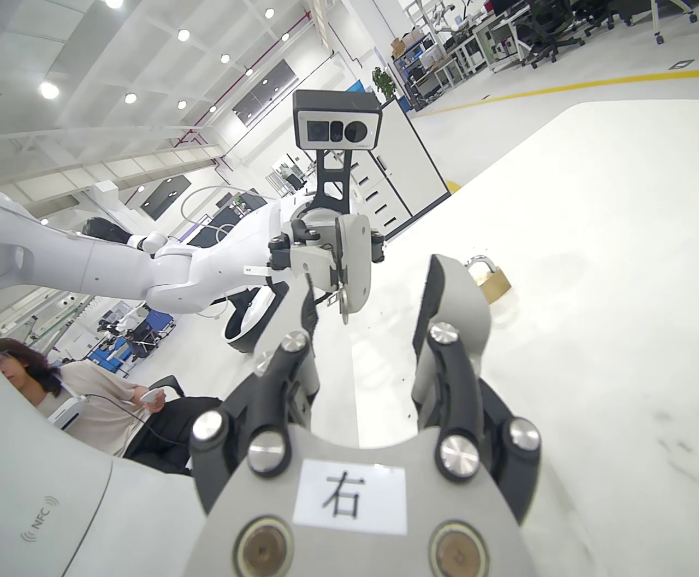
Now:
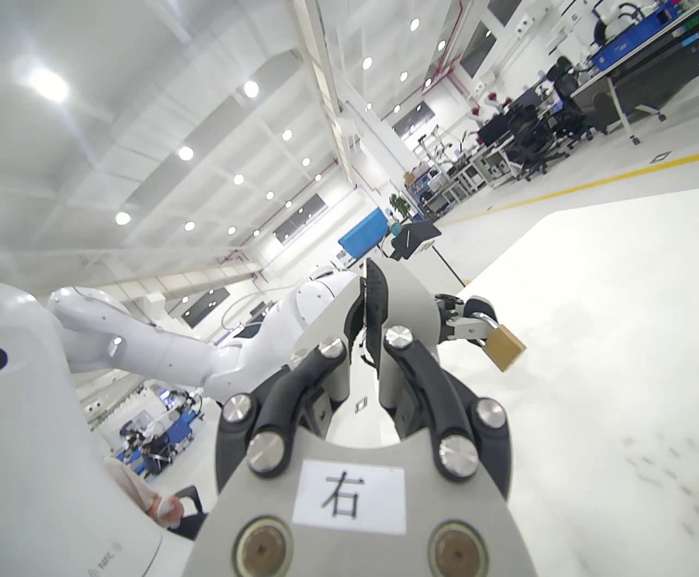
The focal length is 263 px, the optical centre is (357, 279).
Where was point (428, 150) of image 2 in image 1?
[425, 11]
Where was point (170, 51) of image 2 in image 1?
out of view
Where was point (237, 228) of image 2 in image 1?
[189, 102]
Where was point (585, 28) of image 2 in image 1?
out of view
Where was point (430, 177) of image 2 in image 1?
[423, 49]
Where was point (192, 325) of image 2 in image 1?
[155, 217]
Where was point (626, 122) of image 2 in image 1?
[656, 14]
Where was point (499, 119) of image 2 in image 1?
out of view
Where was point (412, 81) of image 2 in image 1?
out of view
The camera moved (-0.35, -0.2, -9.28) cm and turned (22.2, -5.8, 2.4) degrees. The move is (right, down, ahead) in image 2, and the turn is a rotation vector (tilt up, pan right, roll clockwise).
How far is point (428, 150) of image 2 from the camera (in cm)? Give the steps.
Match in image 1: (425, 11)
Lens distortion: too large to triangulate
Depth by eye ≈ 627.0 cm
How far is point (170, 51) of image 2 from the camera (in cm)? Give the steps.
Match in image 1: out of view, so can't triangulate
Depth by eye ≈ 227.0 cm
